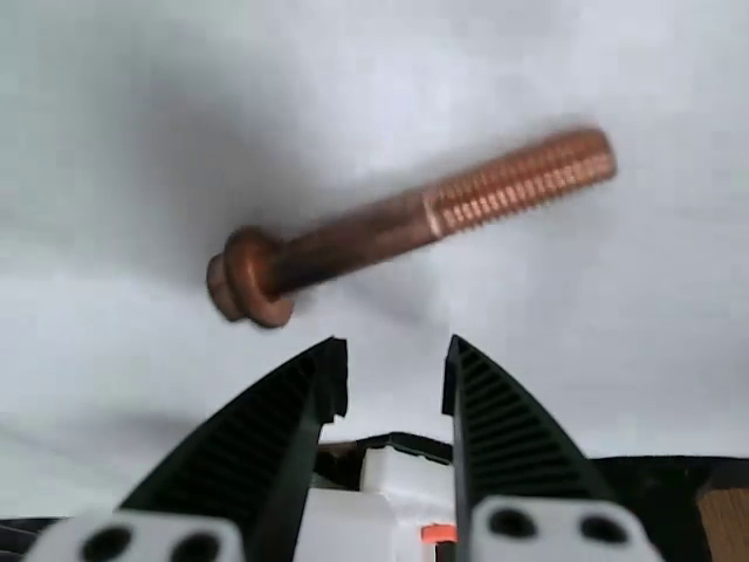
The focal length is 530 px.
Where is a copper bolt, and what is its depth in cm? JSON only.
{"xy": [410, 228], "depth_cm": 11.6}
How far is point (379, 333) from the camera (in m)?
0.15
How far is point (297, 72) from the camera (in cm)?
9.3
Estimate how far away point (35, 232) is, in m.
0.13
